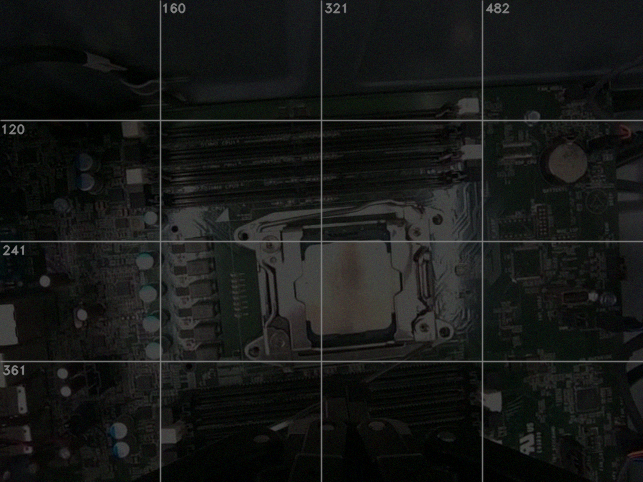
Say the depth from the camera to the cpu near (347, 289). 188 mm.
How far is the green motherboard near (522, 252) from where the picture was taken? 202 mm.
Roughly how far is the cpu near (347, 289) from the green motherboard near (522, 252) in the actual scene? 93 mm.
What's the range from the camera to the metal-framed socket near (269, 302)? 190 mm.
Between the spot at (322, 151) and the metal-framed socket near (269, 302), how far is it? 77 mm.
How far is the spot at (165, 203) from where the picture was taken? 181 mm.
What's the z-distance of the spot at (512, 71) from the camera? 185 mm.
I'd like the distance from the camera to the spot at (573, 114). 201 mm.
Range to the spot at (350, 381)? 197 mm.
